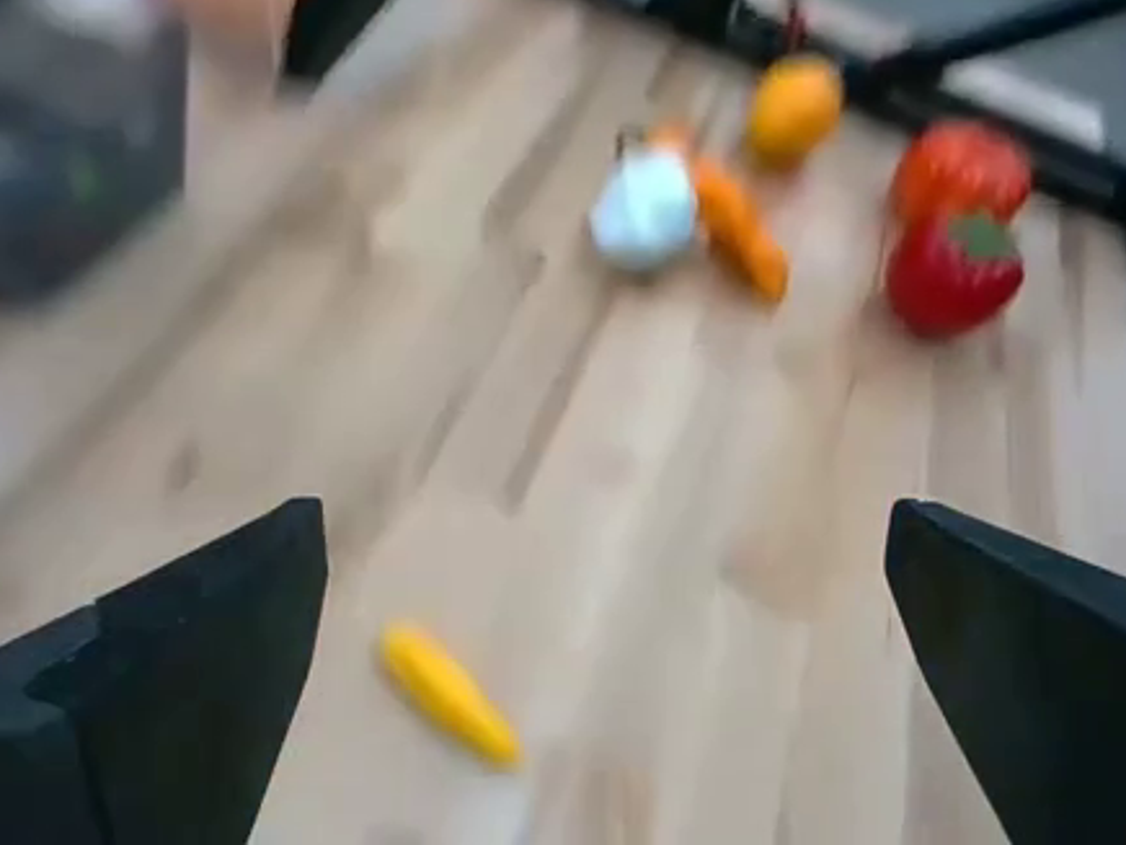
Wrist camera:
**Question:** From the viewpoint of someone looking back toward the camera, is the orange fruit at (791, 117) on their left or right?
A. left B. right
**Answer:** A

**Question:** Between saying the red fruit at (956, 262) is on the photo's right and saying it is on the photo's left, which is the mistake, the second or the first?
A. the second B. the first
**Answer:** A

